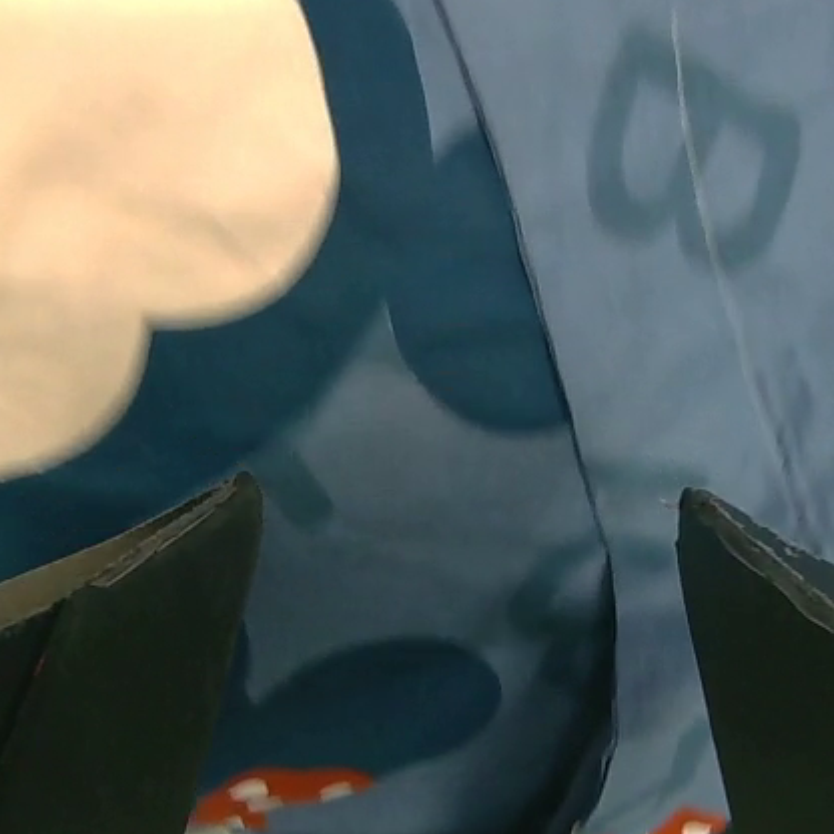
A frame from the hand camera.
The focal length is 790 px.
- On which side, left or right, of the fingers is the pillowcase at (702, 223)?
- right
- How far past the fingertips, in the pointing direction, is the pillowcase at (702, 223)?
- 7.2cm
